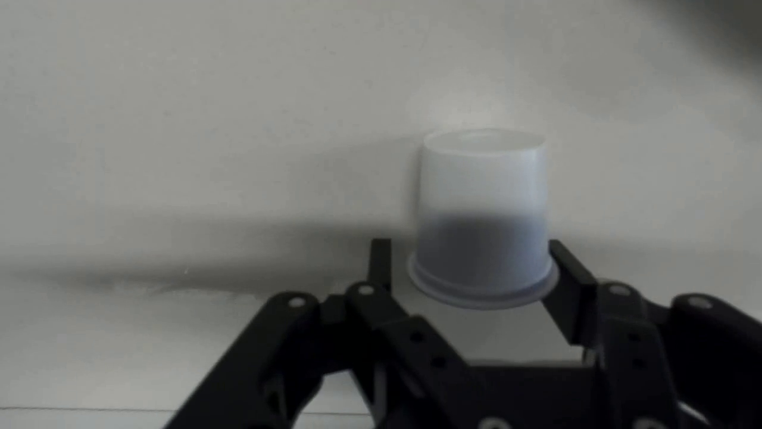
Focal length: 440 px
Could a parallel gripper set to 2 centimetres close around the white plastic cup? no
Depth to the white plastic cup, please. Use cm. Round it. 14 centimetres
